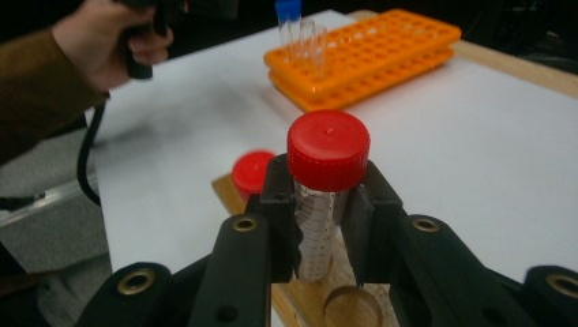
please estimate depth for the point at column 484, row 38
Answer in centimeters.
137.9 centimeters.
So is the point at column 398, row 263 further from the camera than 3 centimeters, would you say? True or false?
True.
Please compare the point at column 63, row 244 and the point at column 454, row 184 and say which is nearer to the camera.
The point at column 454, row 184.
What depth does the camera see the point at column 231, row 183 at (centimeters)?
17.4 centimeters.
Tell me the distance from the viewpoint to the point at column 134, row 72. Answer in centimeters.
30.4 centimeters.
